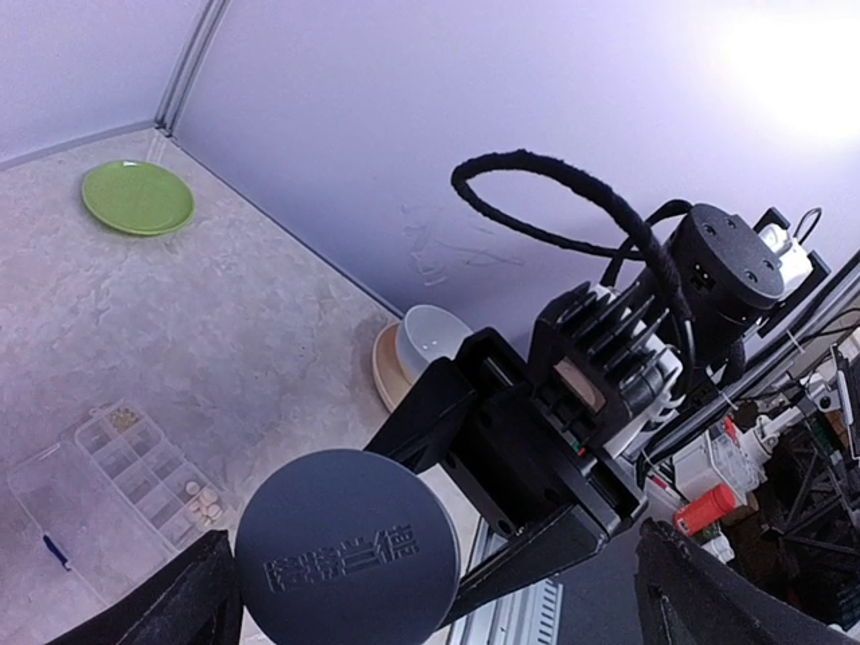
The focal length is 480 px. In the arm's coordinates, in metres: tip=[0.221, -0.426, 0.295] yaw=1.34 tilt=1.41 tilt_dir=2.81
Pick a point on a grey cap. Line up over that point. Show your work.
Grey cap: pixel (347, 548)
Going straight down, the gripper lands at: (437, 558)
Gap right in the image ≈ -0.018 m
Gap up in the image ≈ 0.000 m
Image right, in the arm's axes = (cos(yaw), sin(yaw)) = (cos(1.34), sin(1.34)) = (0.229, 0.973)
Image up, in the arm's axes = (-sin(yaw), cos(yaw)) = (-0.973, 0.229)
Move = gap right * image right + gap up * image up = -0.018 * (0.229, 0.973) + 0.000 * (-0.973, 0.229) = (-0.004, -0.018) m
Target = tip + move = (0.221, -0.426) + (-0.004, -0.018) = (0.217, -0.444) m
Length of the move = sqrt((-0.004)^2 + (-0.018)^2) = 0.018 m
Lined up before the move (within 0.02 m)? 0.018 < 0.02, so yes
